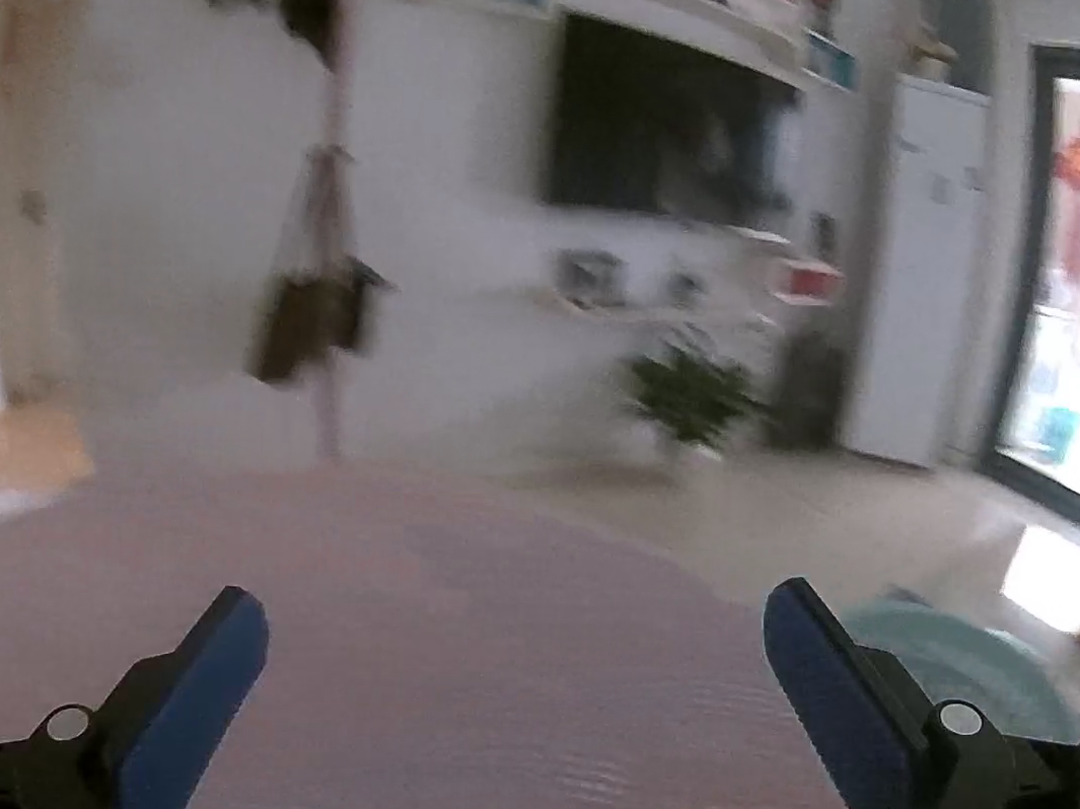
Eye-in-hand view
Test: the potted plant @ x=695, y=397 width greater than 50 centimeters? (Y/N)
N
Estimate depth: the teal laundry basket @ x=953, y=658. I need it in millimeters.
416 millimeters
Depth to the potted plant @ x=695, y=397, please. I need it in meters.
2.007 meters
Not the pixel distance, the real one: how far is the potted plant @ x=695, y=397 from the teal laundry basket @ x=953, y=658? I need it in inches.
64.1 inches
